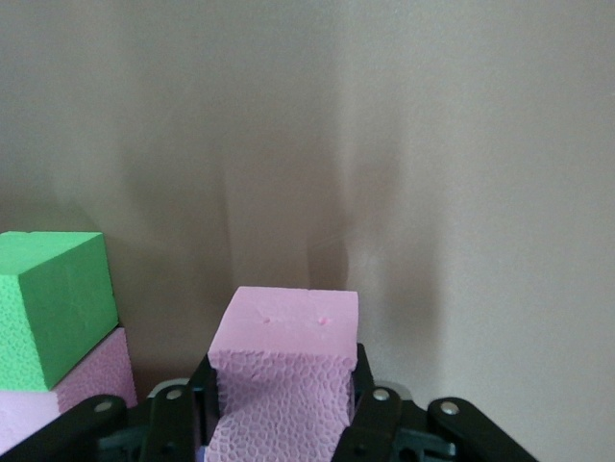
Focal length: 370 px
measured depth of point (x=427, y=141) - 18.6 cm
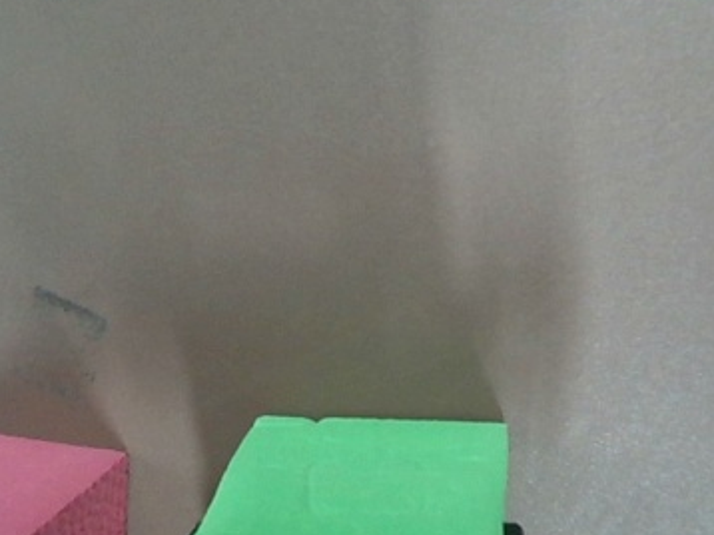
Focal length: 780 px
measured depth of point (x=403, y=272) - 18.0 cm
